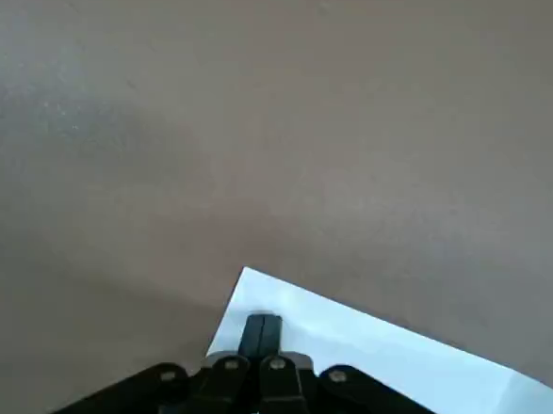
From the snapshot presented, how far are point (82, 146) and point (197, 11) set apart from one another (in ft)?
0.228

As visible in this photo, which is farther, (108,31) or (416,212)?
(416,212)

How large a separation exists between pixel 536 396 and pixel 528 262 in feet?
0.227

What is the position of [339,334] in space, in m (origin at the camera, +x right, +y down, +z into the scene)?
(0.028, 0.057, 0.161)

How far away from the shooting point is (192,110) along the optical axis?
148 millimetres

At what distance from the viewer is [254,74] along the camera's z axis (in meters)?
0.150

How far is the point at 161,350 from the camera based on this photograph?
0.153 metres

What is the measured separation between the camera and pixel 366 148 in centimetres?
15.8

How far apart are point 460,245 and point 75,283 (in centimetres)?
16.8

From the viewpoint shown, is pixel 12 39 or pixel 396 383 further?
pixel 396 383

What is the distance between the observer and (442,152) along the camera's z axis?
163mm

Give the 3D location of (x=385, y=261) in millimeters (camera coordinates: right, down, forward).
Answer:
(49, 24, 163)

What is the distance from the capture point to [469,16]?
0.160 metres

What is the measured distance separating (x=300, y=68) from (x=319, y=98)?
0.048 feet

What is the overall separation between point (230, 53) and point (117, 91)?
47 mm

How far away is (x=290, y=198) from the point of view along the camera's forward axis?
0.511 feet

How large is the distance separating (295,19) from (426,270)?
4.87 inches

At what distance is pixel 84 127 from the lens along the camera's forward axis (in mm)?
143

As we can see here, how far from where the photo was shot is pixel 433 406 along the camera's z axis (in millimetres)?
169

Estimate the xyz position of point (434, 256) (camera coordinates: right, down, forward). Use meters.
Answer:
(0.073, 0.023, 0.166)
